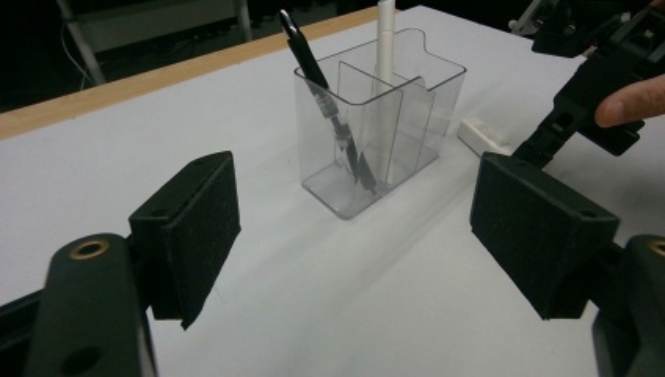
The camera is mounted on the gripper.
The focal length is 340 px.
Say the depth of the holder.
Options: 14.6 centimeters | 22.3 centimeters | 9.6 centimeters | 34.0 centimeters
22.3 centimeters
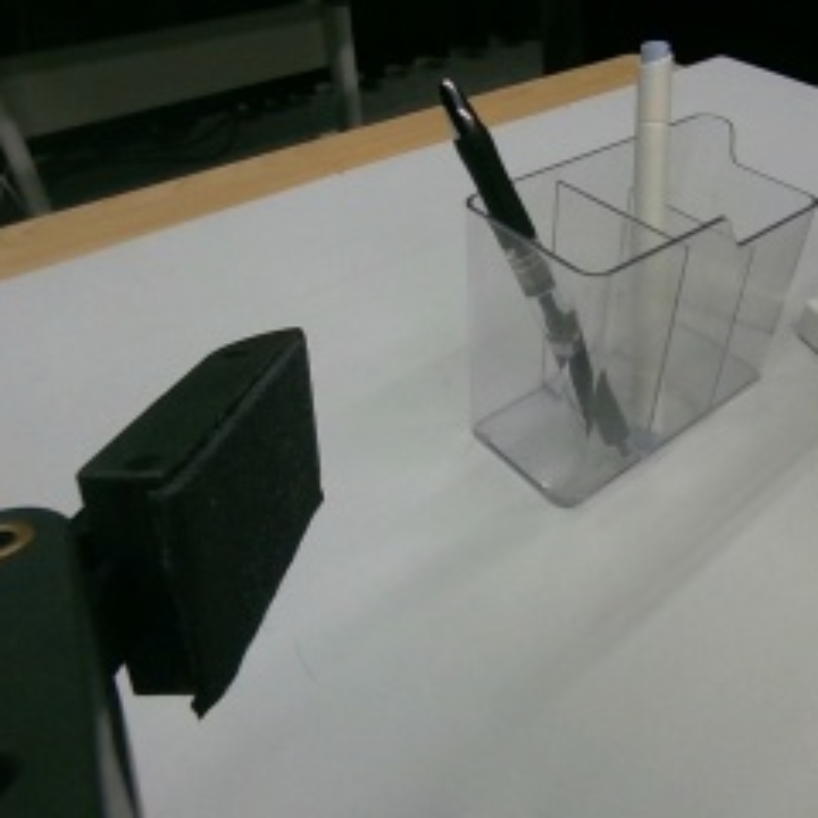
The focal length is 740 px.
Say the depth of the holder.
Options: 43.1 centimeters | 23.4 centimeters
23.4 centimeters
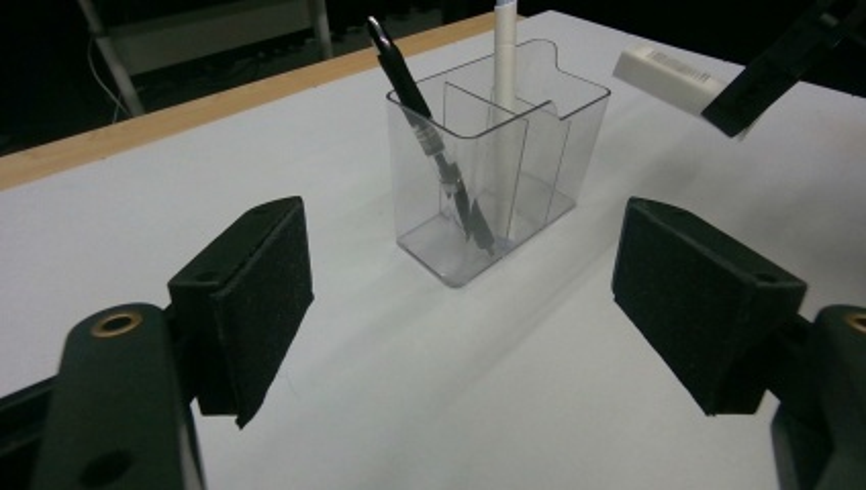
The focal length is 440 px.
Say the depth of the holder.
Options: 224.6 centimeters | 47.9 centimeters | 103.7 centimeters | 22.1 centimeters
22.1 centimeters
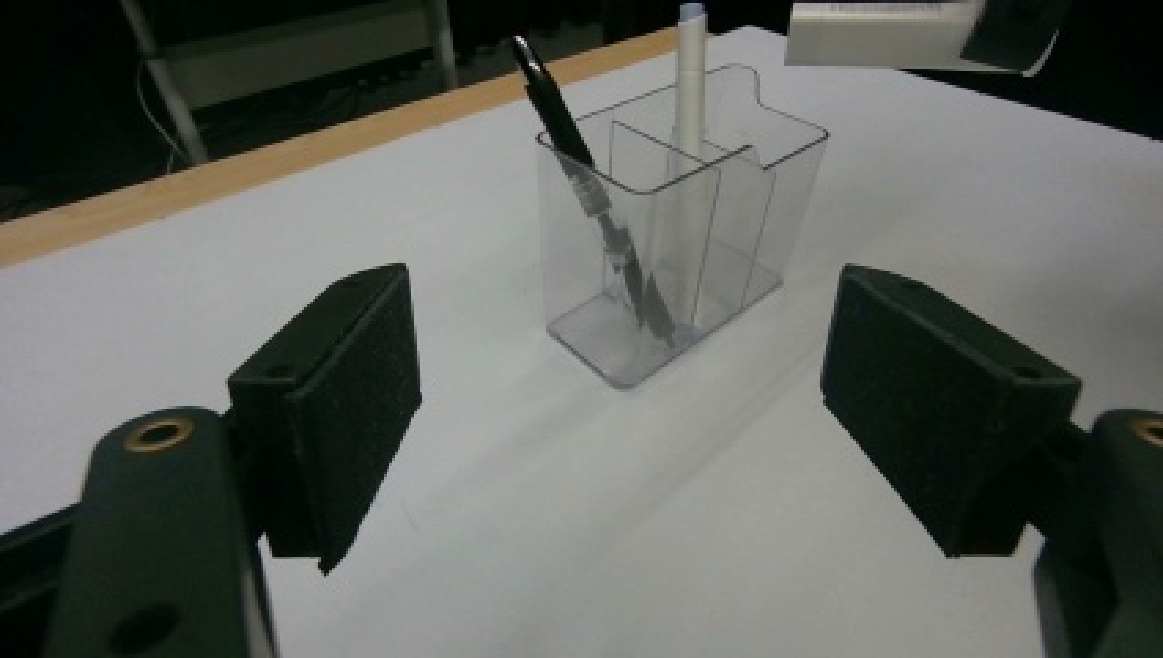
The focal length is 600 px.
Say the depth of the black pen.
Options: 12.8 centimeters | 24.3 centimeters | 86.9 centimeters | 45.9 centimeters
24.3 centimeters
